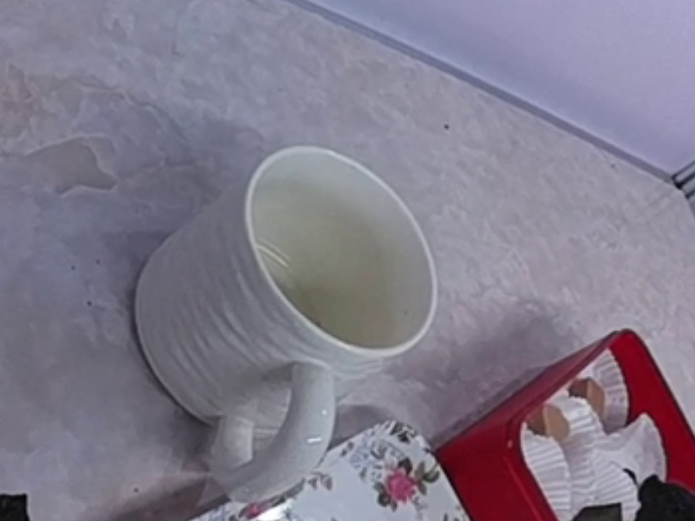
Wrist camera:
**Question:** What's the depth to the point at (631,361)? Roughly is fine. Tell me briefly.
**Answer:** Around 443 mm.

**Question:** distance from the point at (631,361) to the point at (85,373)? Roughly is fine. Tell me briefly.
**Answer:** Roughly 343 mm in a straight line.

**Question:** Which has the larger depth value, the point at (207,127) or the point at (527,475)? Tell me briefly.
**Answer:** The point at (207,127), by depth.

